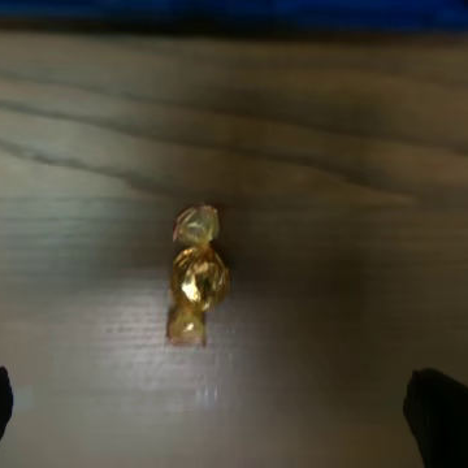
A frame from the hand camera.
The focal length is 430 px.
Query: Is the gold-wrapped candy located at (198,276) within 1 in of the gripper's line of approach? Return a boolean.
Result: true
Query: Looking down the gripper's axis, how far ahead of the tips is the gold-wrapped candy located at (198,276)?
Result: 5.9 cm
